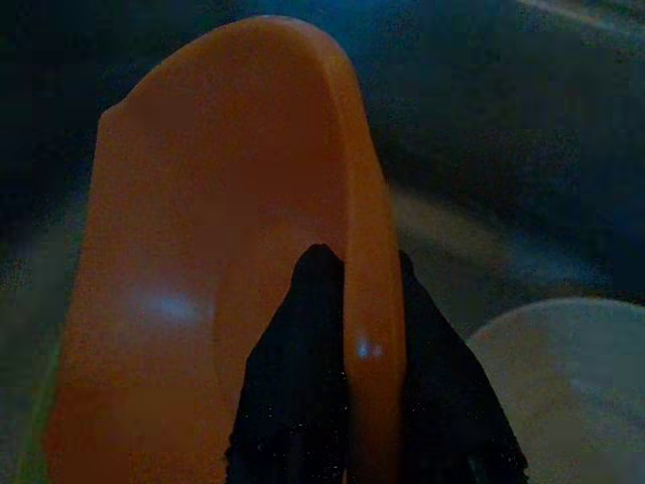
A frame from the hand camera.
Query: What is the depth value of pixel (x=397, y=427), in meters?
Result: 0.062 meters
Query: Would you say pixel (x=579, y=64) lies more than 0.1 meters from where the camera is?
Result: Yes
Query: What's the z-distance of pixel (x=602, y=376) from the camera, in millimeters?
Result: 230 millimeters
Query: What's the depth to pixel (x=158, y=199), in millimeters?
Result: 186 millimeters
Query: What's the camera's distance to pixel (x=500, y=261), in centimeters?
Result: 30.5 centimeters
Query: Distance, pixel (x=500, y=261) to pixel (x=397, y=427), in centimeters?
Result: 27.5 centimeters
